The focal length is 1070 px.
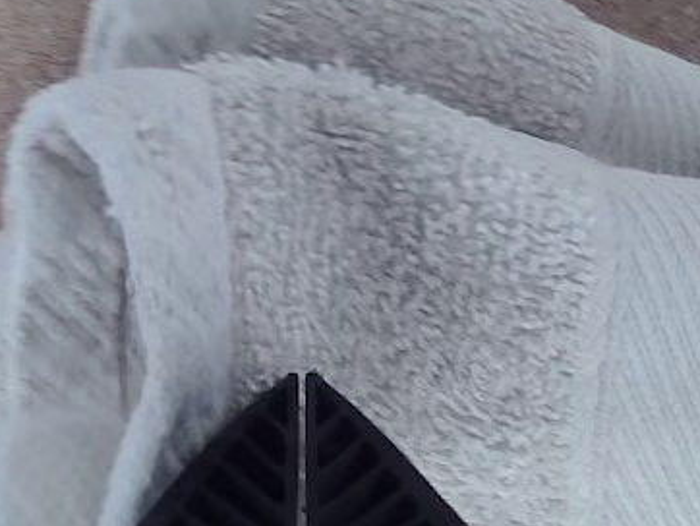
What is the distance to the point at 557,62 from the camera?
0.475ft

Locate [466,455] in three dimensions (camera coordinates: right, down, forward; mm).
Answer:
(17, 27, 148)

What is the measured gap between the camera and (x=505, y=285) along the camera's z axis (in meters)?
0.145

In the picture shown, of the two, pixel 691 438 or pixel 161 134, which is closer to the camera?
pixel 161 134

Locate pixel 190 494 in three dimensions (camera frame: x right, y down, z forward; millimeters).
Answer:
(-18, 26, 119)

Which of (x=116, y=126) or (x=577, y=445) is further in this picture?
(x=577, y=445)

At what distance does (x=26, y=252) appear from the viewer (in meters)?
0.131

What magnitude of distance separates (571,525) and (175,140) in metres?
0.079

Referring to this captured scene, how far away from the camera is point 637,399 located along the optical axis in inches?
5.89

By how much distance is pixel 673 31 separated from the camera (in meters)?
0.167

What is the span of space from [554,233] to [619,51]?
0.096 ft

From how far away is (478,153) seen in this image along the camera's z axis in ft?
0.463

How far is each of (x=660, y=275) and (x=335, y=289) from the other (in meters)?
0.047

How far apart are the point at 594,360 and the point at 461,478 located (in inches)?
0.99

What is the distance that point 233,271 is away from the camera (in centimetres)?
13.6

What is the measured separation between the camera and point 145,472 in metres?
0.129

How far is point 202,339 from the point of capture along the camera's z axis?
13.4 centimetres

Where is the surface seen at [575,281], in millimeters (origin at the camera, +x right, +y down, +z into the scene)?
(31, 3, 145)
